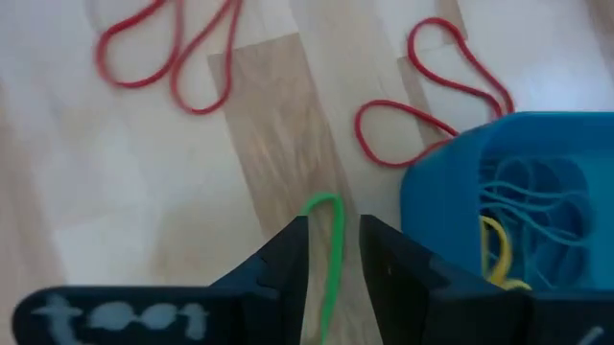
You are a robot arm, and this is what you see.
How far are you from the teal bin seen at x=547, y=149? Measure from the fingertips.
The fingertips are 12 centimetres from the teal bin seen at x=547, y=149.
